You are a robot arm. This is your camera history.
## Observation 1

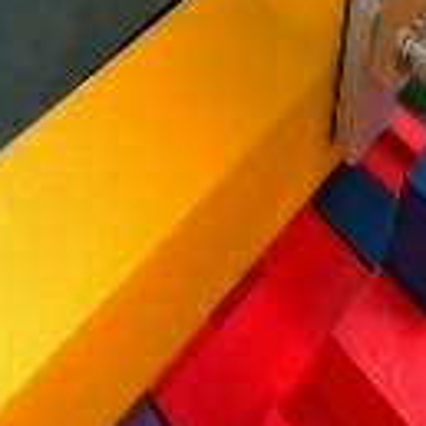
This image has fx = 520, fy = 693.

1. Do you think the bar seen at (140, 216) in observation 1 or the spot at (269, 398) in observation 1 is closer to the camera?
the bar seen at (140, 216) in observation 1
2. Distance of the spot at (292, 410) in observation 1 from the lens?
258 mm
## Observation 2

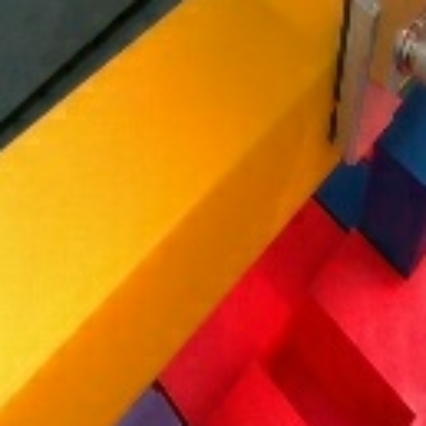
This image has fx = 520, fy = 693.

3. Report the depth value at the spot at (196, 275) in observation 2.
114 mm
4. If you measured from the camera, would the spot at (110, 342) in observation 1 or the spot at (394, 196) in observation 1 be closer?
the spot at (110, 342) in observation 1
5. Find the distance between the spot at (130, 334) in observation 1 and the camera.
106 mm
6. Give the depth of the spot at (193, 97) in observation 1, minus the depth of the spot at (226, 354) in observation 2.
-130 mm
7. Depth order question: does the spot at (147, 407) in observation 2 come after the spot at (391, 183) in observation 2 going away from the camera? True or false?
false
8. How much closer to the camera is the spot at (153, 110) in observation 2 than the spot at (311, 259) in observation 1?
138 mm
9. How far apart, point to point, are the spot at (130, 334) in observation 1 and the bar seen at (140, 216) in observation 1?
19 mm
